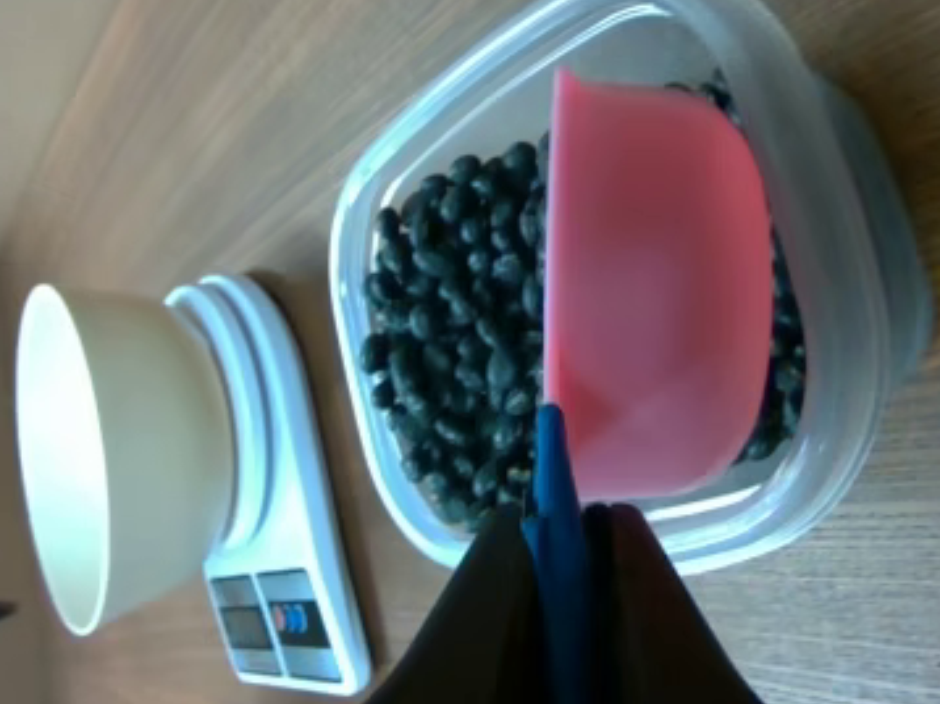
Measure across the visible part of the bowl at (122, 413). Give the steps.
Physical span ≈ 13.8 cm
Opposite edges: (107, 295), (145, 600)
Span in the image = √((145 - 107)² + (600 - 295)²) = 307 px
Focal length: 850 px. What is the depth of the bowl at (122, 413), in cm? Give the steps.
Depth = focal length · physical span / span in the image = 850 · 13.8 / 307 = 38.2 cm
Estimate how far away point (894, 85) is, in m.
0.200
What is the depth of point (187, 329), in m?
0.414
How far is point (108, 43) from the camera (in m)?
0.656
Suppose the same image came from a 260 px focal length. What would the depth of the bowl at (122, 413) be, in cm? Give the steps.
Depth = focal length · physical span / span in the image = 260 · 13.8 / 307 = 11.7 cm
